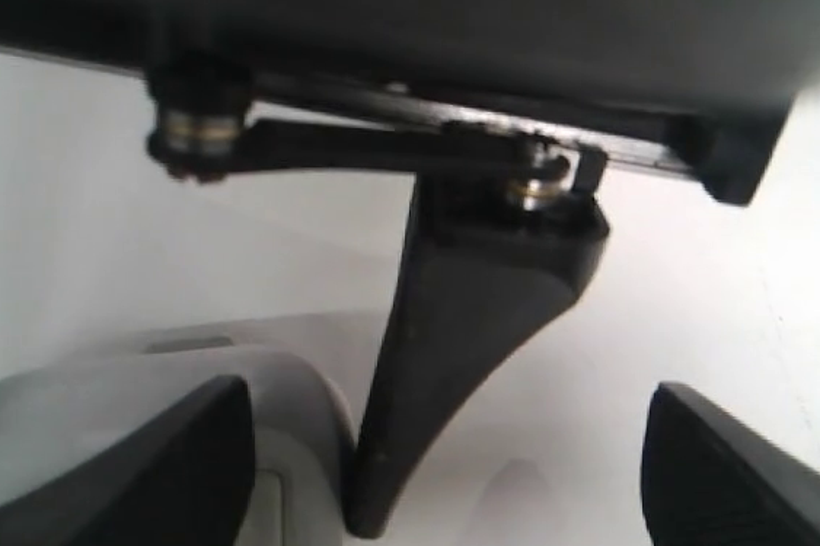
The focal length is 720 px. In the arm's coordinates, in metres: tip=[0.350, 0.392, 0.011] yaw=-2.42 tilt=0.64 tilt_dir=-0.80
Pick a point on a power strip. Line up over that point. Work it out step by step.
Power strip: pixel (303, 535)
Spot straight below the gripper: (449, 470)
Error right in the picture ≈ -0.023 m
Error up in the picture ≈ -0.010 m
Picture right, in the arm's axes = (cos(yaw), sin(yaw)) = (cos(-2.42), sin(-2.42)) = (-0.751, -0.661)
Picture up, in the arm's axes = (-sin(yaw), cos(yaw)) = (0.661, -0.751)
Move = error right × picture right + error up × picture up = -0.023 × (-0.751, -0.661) + (-0.010) × (0.661, -0.751) = (0.011, 0.023) m
Goal = tip + move = (0.350, 0.392) + (0.011, 0.023) = (0.361, 0.415) m
Distance to move = √(0.011² + 0.023²) = 0.025 m
Lined up before moving (within 0.02 m)? 0.025 ≥ 0.02, so no
